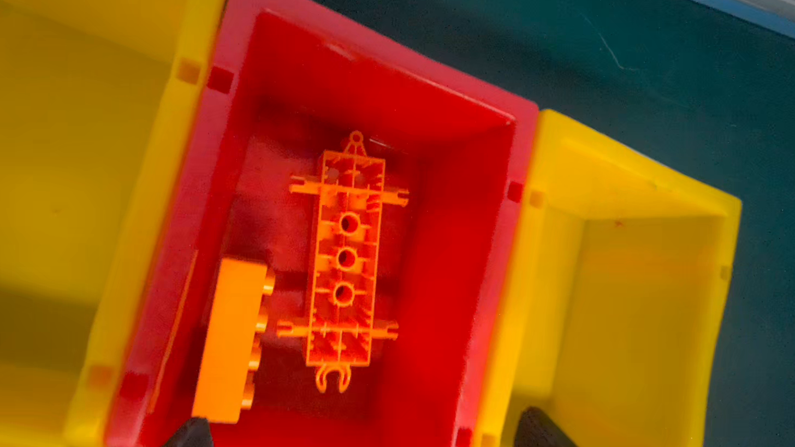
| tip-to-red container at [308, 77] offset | 2.0cm left; 6.6cm up; 10.1cm forward |
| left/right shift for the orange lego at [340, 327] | 0.7cm left |
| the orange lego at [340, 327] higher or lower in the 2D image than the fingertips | higher |
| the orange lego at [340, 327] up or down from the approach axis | down |
